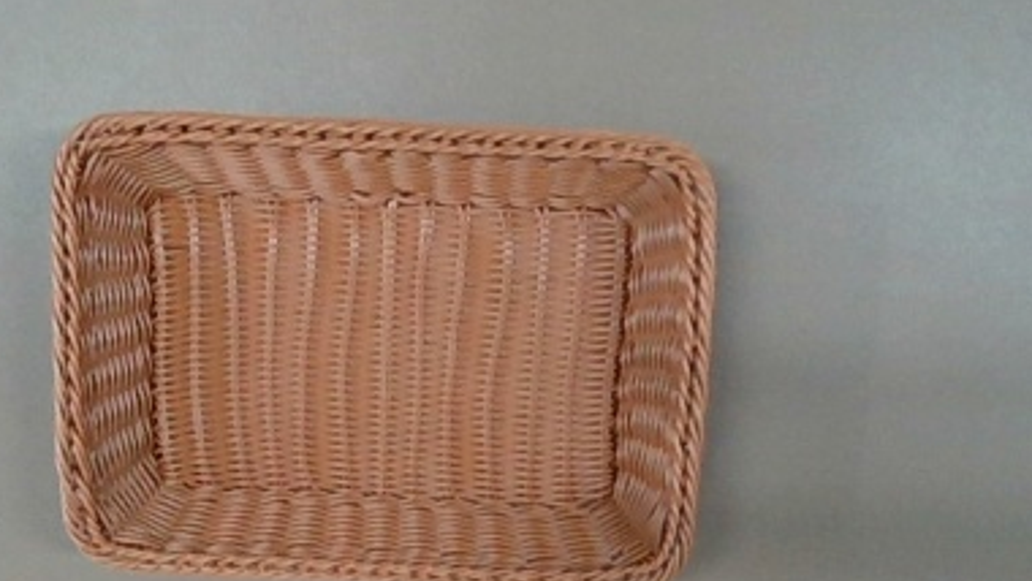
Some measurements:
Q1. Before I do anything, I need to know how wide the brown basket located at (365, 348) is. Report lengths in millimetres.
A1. 243

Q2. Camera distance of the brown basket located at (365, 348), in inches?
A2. 24

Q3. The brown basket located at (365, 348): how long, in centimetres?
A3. 34

